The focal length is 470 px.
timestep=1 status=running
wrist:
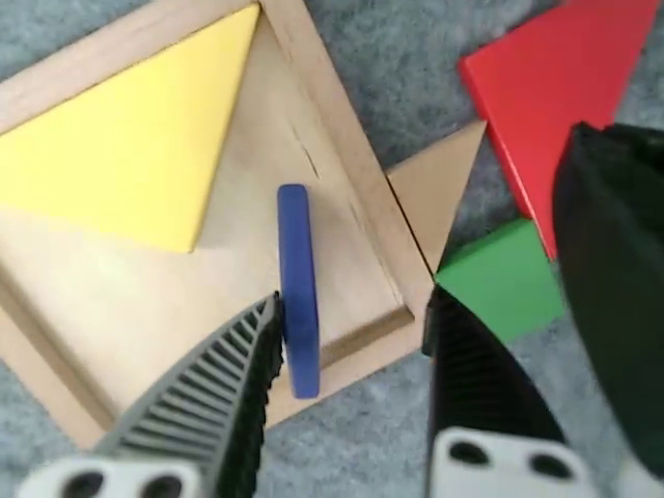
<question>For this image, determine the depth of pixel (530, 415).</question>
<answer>8.3 centimeters</answer>
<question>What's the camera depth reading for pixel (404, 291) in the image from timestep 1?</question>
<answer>15.7 centimeters</answer>
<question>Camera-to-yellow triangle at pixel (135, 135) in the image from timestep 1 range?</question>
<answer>12.8 centimeters</answer>
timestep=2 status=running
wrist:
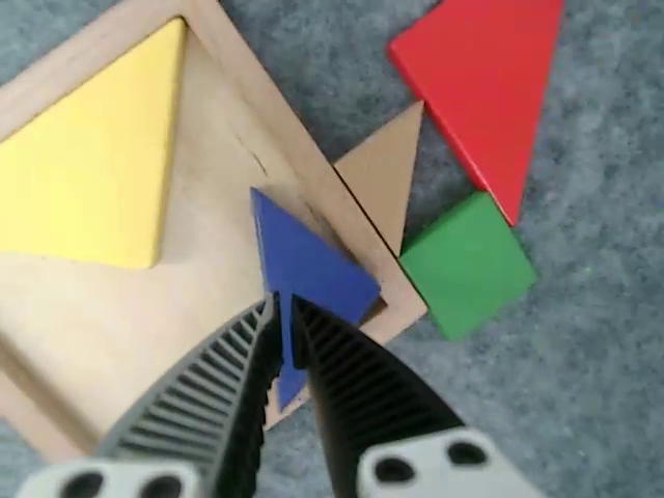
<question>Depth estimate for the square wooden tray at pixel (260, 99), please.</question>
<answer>14.4 centimeters</answer>
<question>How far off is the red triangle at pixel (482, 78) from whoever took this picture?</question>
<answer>14.3 centimeters</answer>
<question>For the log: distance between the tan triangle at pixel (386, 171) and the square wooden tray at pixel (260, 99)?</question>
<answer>4.5 centimeters</answer>
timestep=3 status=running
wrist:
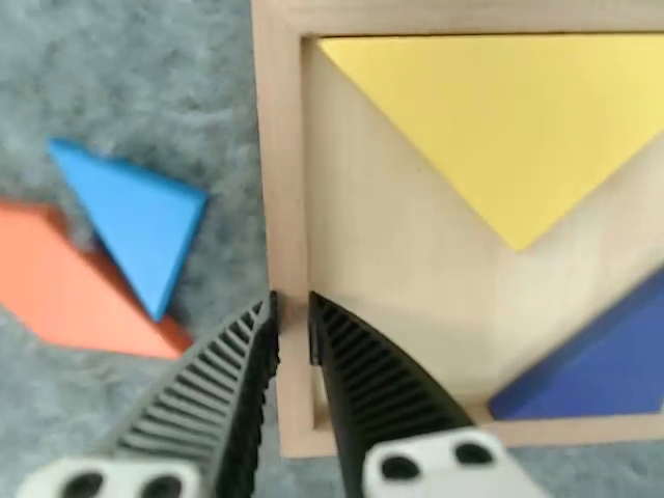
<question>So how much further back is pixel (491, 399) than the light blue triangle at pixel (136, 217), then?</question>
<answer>3.0 centimeters</answer>
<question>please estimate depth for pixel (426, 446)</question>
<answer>7.4 centimeters</answer>
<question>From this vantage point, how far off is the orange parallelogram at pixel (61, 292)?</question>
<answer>11.5 centimeters</answer>
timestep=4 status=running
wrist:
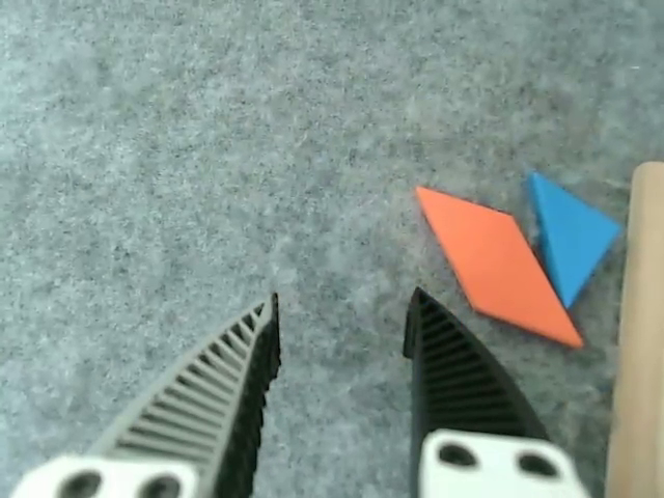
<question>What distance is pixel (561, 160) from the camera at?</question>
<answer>17.6 centimeters</answer>
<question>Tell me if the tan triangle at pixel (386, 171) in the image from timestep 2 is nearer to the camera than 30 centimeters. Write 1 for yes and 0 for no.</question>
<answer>1</answer>
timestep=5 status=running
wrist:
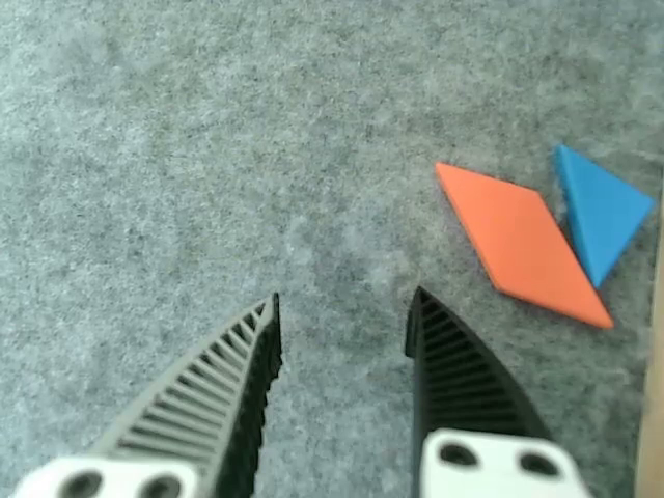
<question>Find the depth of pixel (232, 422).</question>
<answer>8.3 centimeters</answer>
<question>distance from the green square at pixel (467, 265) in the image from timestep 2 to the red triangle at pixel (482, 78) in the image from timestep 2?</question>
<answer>5.8 centimeters</answer>
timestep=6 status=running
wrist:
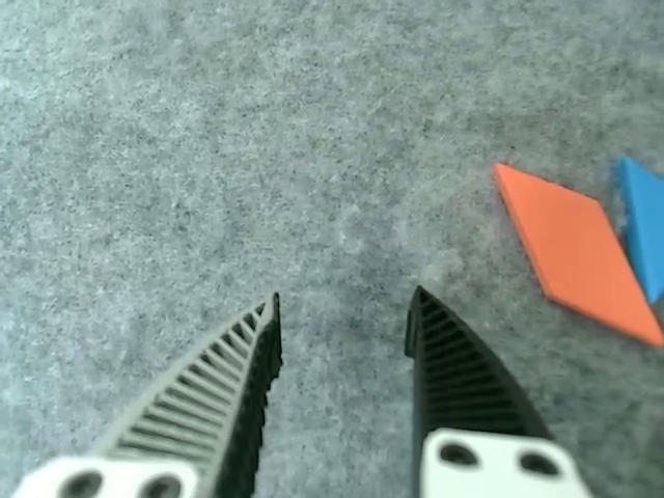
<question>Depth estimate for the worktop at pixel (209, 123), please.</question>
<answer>18.9 centimeters</answer>
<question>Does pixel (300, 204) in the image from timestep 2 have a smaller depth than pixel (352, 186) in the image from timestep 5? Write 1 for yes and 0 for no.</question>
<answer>1</answer>
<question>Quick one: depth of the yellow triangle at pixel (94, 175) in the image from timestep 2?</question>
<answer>13.3 centimeters</answer>
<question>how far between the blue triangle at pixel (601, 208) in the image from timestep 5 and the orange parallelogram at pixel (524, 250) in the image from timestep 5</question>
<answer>2.8 centimeters</answer>
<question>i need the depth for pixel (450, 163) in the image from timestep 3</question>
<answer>10.8 centimeters</answer>
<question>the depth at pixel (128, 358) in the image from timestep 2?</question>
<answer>14.9 centimeters</answer>
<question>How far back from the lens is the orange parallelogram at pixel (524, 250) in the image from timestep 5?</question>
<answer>15.4 centimeters</answer>
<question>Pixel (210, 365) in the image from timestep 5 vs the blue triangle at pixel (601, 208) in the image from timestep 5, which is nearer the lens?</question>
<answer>pixel (210, 365) in the image from timestep 5</answer>
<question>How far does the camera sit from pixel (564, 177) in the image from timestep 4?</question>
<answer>17.5 centimeters</answer>
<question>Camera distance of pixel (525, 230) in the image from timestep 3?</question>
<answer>11.3 centimeters</answer>
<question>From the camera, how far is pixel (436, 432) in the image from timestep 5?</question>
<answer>8.2 centimeters</answer>
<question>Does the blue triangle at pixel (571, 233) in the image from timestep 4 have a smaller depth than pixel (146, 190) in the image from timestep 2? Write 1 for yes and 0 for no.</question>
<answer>0</answer>
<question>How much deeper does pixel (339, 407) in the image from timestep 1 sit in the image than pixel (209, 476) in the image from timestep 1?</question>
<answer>9.3 centimeters</answer>
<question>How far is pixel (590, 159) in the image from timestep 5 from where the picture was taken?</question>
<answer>16.5 centimeters</answer>
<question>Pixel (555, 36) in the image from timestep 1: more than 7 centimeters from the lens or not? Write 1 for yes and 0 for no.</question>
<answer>1</answer>
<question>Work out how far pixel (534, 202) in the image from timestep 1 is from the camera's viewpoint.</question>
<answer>14.8 centimeters</answer>
